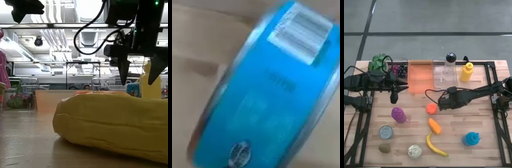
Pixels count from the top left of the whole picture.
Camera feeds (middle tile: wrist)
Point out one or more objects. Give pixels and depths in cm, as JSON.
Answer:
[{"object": "blue can", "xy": [267, 97], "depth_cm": 10.6}]

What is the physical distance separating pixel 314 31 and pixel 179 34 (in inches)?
3.96

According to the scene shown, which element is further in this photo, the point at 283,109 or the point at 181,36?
the point at 181,36

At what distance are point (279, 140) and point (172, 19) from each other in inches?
4.68

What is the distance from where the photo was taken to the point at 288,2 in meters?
0.12

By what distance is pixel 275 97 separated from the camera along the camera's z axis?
4.18 inches

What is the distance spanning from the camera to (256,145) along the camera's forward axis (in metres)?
0.11

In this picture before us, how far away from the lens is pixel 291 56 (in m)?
0.11

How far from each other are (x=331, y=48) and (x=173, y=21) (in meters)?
0.11

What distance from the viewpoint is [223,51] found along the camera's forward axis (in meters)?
0.19

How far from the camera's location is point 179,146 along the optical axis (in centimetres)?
18.2

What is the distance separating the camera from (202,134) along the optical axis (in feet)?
0.37

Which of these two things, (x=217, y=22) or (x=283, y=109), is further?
(x=217, y=22)

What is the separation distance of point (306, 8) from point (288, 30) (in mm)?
17

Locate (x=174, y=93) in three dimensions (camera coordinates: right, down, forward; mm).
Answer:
(-47, 5, 187)

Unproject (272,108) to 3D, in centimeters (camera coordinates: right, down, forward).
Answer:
(0.5, 0.8, 10.6)

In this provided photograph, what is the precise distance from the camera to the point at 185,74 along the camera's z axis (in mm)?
189
